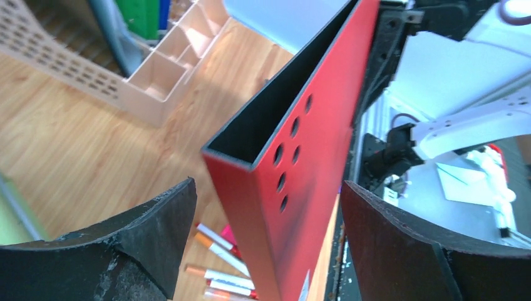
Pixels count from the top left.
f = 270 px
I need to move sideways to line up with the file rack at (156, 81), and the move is 215 mm left.
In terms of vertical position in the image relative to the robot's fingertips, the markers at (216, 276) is further down.
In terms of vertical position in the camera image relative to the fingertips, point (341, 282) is further down.
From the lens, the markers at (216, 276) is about 426 mm away.
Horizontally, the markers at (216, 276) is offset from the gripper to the left.
